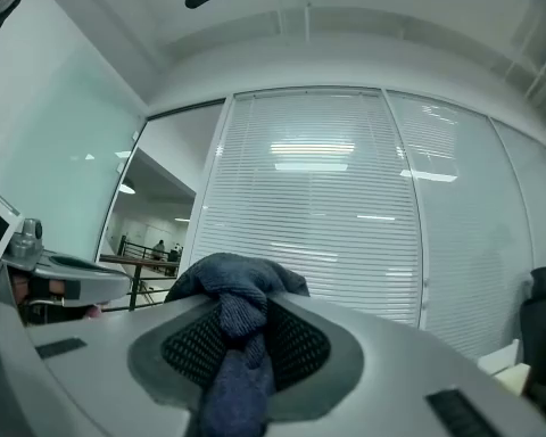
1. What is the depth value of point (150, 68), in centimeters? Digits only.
131.1
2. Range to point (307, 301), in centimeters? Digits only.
9.4
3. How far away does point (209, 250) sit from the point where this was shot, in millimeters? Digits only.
780
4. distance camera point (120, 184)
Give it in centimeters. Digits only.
107.6
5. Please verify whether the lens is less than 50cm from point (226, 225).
no
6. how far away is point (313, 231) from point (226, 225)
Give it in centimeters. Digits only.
40.8
